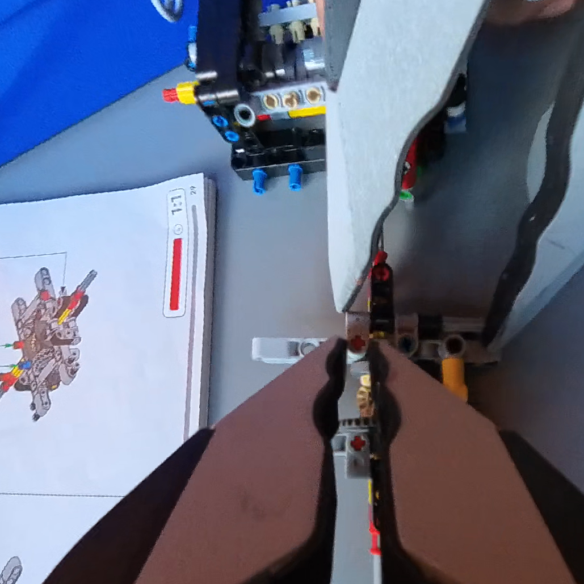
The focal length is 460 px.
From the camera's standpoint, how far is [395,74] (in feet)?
0.377

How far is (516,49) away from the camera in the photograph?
195mm

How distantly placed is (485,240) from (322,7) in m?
0.091

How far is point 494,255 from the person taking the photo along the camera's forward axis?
170 millimetres

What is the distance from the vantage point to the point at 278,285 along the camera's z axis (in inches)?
7.72

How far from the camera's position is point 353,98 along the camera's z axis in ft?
0.391

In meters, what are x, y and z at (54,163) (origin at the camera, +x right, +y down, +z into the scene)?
(-0.108, -0.055, 0.256)

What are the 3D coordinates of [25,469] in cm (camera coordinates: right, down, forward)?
(-11.0, 7.8, 20.2)

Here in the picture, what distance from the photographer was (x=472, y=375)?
0.516ft

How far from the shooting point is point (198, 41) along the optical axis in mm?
180

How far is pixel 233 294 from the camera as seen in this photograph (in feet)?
0.663

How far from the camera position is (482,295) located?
0.546 feet

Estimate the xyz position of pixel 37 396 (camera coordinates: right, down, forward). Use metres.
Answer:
(-0.107, 0.049, 0.212)
